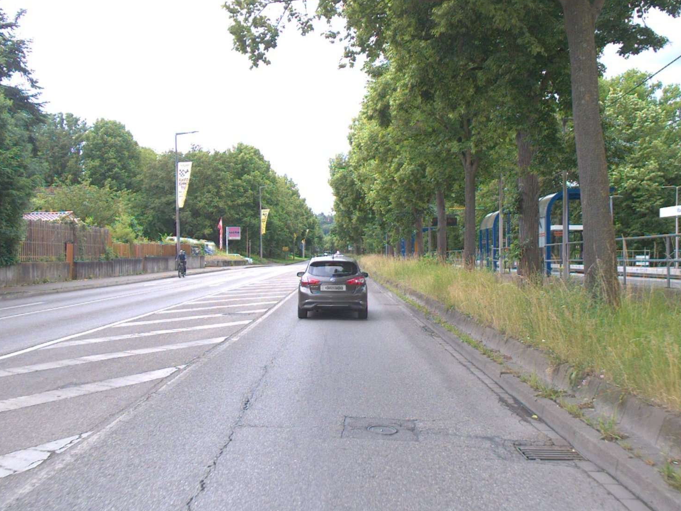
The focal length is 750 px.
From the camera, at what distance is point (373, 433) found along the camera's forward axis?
264 inches

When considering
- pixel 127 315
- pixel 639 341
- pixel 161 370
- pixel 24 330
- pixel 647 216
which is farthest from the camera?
pixel 647 216

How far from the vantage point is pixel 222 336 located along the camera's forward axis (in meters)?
13.8

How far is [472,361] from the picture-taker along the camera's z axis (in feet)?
37.0

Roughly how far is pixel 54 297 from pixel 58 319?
388 inches

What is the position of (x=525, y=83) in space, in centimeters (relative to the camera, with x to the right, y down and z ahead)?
(385, -339, 1559)

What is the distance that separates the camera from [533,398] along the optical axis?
8.06m

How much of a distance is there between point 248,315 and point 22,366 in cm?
891

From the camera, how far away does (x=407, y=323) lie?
17515 mm

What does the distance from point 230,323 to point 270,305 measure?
22.4 ft

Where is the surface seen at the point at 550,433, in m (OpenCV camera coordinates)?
(1.88, 1.51, 6.69)

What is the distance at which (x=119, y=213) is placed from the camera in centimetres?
5548

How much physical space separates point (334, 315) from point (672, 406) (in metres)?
13.8

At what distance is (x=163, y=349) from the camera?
1185cm

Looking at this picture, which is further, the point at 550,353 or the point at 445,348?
the point at 445,348

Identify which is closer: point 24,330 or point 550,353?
point 550,353

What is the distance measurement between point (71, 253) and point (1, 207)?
10435 mm

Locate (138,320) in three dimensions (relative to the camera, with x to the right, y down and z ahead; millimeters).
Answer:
(-4629, 1417, 17258)

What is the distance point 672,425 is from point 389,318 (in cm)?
1361

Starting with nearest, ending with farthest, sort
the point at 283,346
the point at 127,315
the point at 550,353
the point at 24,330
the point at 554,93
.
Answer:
the point at 550,353 → the point at 283,346 → the point at 24,330 → the point at 554,93 → the point at 127,315

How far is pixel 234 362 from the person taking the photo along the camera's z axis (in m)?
10.4

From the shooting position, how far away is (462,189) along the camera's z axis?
1283 inches

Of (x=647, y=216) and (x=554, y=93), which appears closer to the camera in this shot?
(x=554, y=93)
